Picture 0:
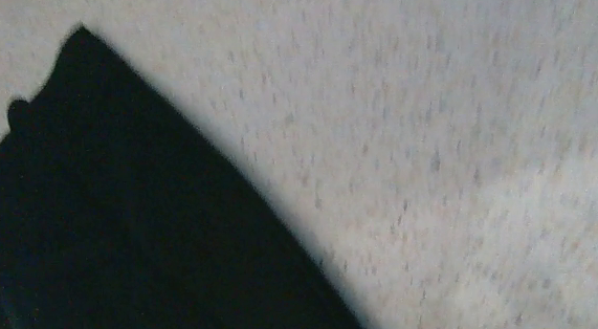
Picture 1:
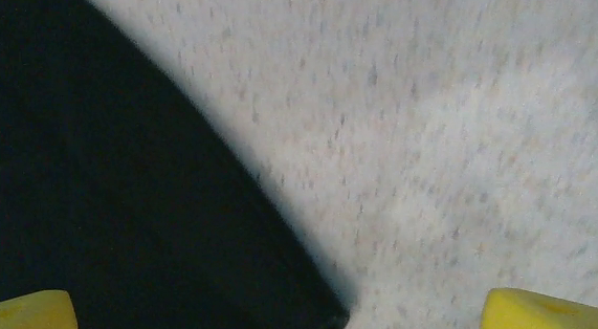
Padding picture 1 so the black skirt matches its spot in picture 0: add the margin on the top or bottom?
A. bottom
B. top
B.
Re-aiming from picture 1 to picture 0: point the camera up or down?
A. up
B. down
A.
